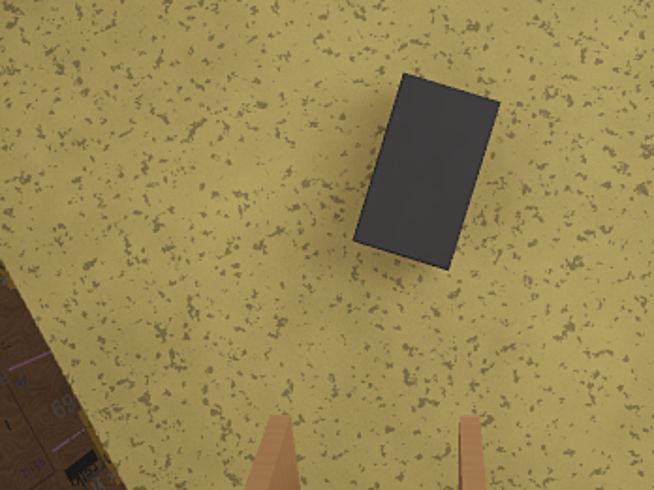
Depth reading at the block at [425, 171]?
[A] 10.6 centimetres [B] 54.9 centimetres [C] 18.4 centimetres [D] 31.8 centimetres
C
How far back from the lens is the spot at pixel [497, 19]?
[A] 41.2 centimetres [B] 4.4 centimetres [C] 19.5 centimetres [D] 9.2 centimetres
C
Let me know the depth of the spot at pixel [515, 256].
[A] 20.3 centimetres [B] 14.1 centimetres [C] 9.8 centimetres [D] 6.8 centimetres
A
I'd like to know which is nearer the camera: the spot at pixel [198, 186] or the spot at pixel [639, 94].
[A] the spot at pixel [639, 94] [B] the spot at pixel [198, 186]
A
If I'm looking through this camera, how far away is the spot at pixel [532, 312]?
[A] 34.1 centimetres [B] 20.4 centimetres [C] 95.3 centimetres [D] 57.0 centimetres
B
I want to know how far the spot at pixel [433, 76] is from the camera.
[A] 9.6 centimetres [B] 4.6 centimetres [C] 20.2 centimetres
C
